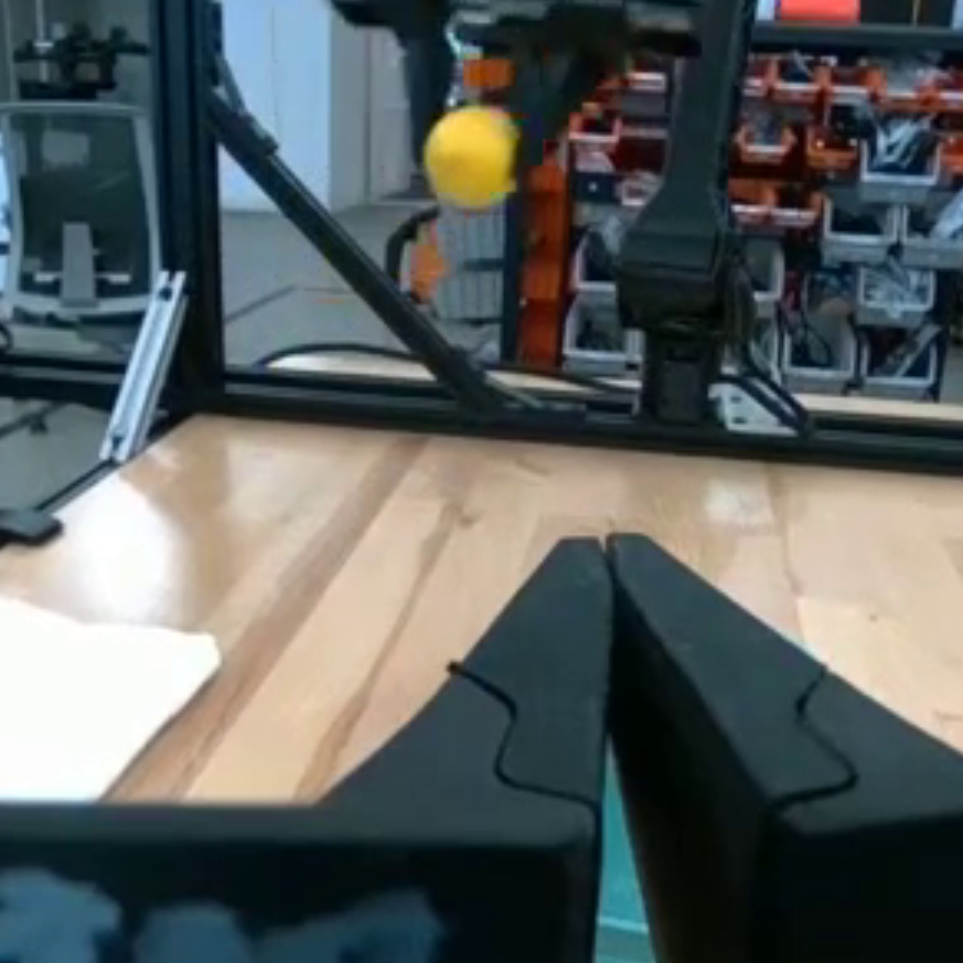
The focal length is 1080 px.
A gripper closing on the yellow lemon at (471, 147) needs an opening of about 39 millimetres.
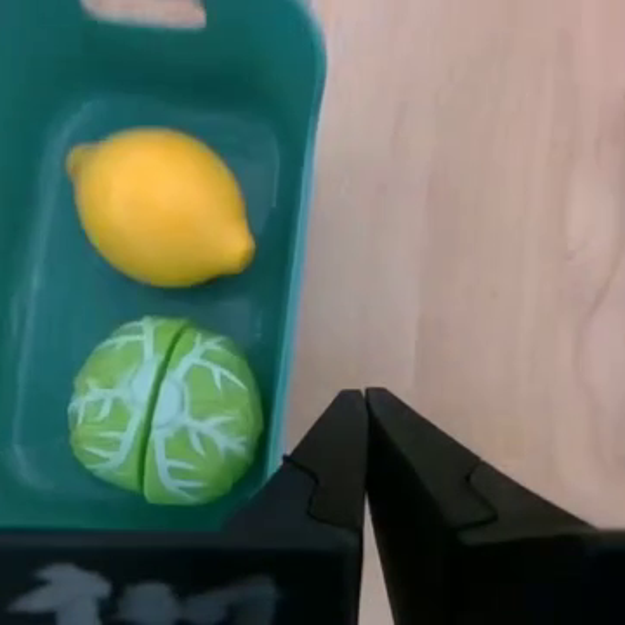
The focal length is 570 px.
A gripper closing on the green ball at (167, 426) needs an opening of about 51 millimetres.
